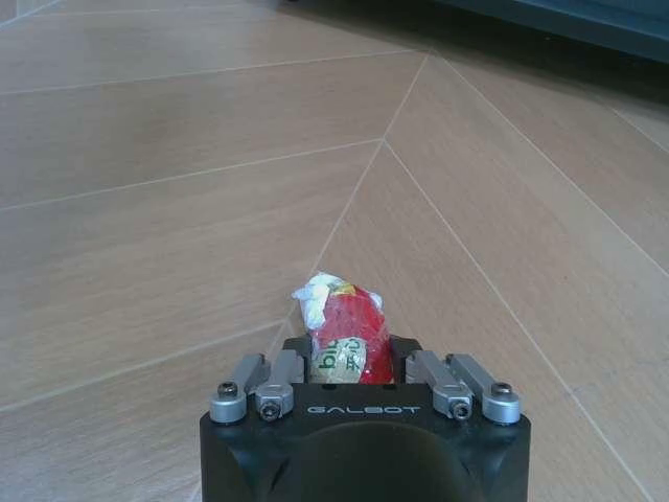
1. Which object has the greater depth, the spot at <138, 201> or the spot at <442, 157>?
spot at <442, 157>
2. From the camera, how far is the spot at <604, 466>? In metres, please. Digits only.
0.216
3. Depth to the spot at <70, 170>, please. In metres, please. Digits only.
0.298
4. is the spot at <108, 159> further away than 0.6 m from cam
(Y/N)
N
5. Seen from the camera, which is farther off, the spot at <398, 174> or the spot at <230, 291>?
spot at <398, 174>
